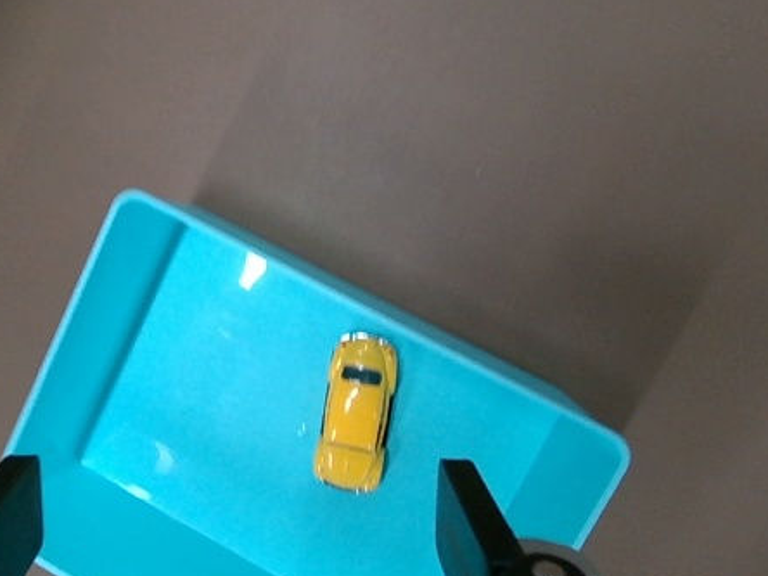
Input: Let's figure out how wide the yellow beetle car is.
(A) 2.6 cm (B) 4.2 cm
Output: B
Input: How far apart are the turquoise bin seen at (170, 419) and the yellow beetle car seen at (362, 376) in real space, point to point?
(A) 15.7 cm (B) 8.7 cm (C) 50.4 cm (D) 28.1 cm
Output: A
Input: How much length does the yellow beetle car have?
(A) 10.2 cm (B) 4.8 cm
Output: A
Input: Depth of the yellow beetle car from the viewer?
(A) 27.4 cm (B) 17.0 cm (C) 70.6 cm (D) 43.9 cm
Output: D
